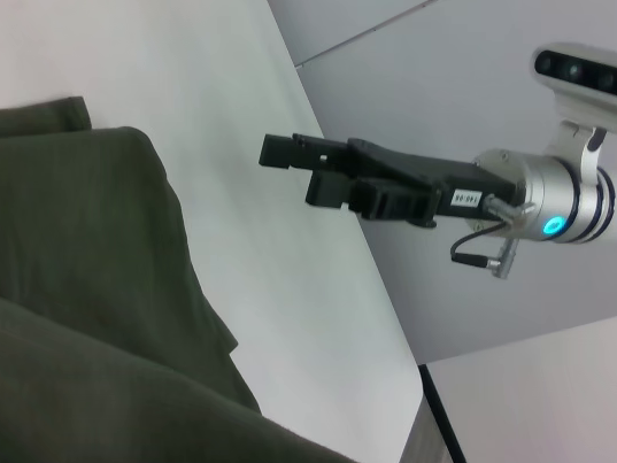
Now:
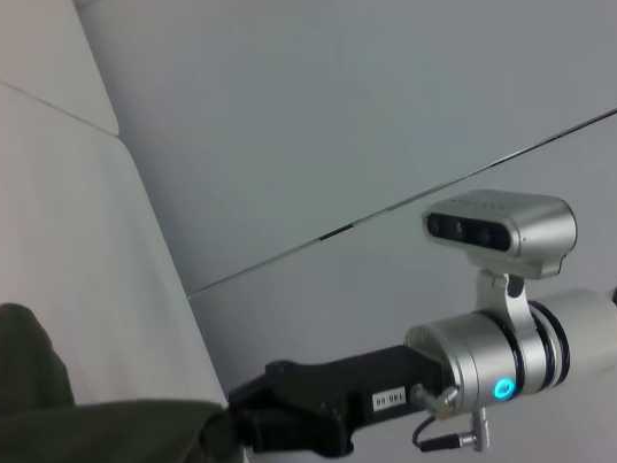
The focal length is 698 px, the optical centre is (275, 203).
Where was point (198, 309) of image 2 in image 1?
[306, 79]
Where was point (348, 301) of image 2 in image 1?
[467, 66]
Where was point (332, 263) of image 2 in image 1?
[450, 24]
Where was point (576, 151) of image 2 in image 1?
out of view
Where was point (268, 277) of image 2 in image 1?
[379, 43]
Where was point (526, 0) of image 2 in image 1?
out of view
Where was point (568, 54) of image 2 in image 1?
out of view
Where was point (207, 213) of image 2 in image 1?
out of view
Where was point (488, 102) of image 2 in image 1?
out of view
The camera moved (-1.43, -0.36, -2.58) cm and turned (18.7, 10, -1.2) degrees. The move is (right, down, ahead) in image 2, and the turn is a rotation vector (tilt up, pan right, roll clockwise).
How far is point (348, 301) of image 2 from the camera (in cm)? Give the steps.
In image 1: (467, 66)
Lens distortion: small
Corrected for the turn = (467, 66) rotated by (-18.7, -10, 1.2) degrees = (339, 300)
Disparity in x = 339 - 348 = -9 px, too small to triangulate
Estimated depth ≈ 75.5 cm
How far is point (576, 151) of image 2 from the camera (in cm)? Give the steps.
In image 1: out of view, so can't triangulate
Estimated depth ≈ 72.0 cm
